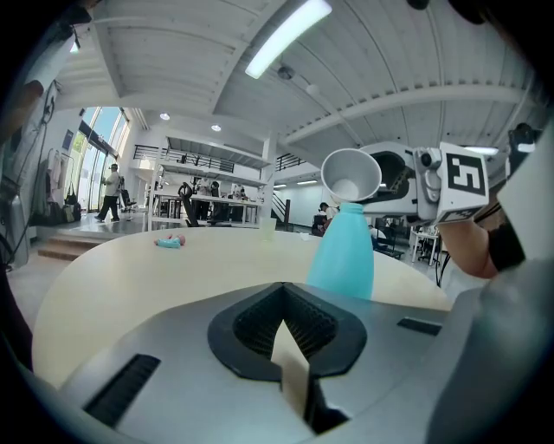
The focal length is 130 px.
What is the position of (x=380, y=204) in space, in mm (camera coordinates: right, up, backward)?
(131, 21, -142)

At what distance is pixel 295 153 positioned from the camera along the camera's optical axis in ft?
11.62

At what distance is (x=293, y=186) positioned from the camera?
6.21 metres

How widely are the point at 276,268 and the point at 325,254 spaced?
174 mm

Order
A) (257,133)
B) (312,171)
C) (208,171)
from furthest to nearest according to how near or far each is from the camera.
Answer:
(312,171), (257,133), (208,171)

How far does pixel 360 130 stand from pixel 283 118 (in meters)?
1.71

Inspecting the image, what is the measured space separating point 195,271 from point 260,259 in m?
0.16

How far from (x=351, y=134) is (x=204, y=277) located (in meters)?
3.57

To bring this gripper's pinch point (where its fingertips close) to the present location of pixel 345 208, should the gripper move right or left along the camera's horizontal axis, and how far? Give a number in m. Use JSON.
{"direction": "right", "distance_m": 0.068}

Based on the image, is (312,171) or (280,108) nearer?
(280,108)

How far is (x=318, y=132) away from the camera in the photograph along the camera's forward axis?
2.69 meters

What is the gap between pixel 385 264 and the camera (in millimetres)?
326

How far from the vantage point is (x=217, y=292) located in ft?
0.55

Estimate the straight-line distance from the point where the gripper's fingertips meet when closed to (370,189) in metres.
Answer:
0.15

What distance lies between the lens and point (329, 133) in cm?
265.8

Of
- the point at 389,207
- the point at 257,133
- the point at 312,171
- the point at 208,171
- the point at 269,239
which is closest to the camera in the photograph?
the point at 389,207

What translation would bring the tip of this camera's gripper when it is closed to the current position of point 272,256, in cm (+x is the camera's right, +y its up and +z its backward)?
(-2.5, -4.8, -25.4)

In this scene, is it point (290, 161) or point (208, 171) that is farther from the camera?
point (290, 161)

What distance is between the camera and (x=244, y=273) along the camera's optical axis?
0.24 m

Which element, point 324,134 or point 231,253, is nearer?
point 231,253

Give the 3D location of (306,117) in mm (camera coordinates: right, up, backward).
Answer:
(594, 2143, -2258)

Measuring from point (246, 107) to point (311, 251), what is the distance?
2984 millimetres

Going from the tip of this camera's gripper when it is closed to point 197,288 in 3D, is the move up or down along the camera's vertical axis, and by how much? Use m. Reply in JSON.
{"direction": "down", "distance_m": 0.049}

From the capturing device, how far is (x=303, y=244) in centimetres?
54.2

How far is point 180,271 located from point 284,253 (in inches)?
11.11

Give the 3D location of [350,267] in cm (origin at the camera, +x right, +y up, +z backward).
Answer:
(7.5, -4.9, -12.2)

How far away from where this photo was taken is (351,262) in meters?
0.12
